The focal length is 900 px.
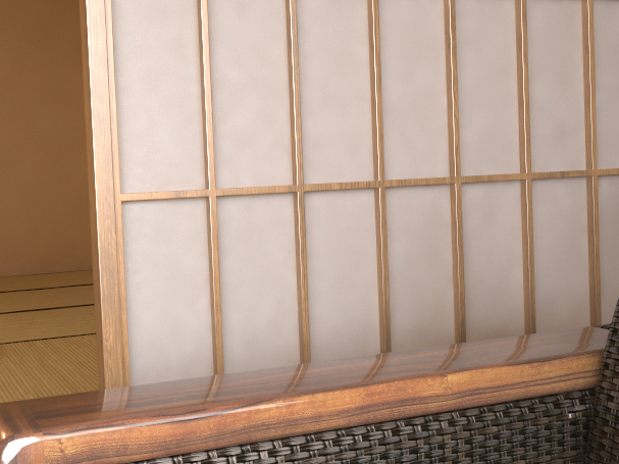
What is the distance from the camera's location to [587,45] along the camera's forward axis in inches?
59.4

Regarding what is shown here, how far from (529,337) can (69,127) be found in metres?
6.33

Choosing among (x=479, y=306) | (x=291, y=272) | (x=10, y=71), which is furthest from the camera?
(x=10, y=71)

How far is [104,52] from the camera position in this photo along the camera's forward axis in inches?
45.0

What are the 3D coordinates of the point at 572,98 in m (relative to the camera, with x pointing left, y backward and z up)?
(-0.90, -3.21, 0.46)

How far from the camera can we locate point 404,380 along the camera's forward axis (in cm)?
88

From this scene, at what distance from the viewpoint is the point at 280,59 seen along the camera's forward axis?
2508mm

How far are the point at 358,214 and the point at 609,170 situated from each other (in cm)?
129

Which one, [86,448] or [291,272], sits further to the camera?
[291,272]

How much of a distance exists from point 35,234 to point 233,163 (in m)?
4.87

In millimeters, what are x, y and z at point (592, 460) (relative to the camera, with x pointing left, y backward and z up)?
(-281, -939, -227)

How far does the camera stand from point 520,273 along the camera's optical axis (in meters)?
2.96

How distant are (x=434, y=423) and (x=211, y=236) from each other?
454mm

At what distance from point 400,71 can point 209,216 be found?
1897 mm

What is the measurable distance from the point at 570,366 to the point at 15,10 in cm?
655

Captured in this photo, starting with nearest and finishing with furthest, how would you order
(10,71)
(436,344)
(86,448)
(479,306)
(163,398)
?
(86,448) → (163,398) → (436,344) → (479,306) → (10,71)

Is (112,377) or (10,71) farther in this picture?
(10,71)

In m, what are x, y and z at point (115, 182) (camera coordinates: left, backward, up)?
(0.25, -1.16, 0.07)

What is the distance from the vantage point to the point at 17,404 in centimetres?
81

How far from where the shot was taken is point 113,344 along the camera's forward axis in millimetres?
1168

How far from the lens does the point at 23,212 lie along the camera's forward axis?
6823 mm

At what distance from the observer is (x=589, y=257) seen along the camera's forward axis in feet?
5.04

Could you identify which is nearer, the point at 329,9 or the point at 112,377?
the point at 112,377
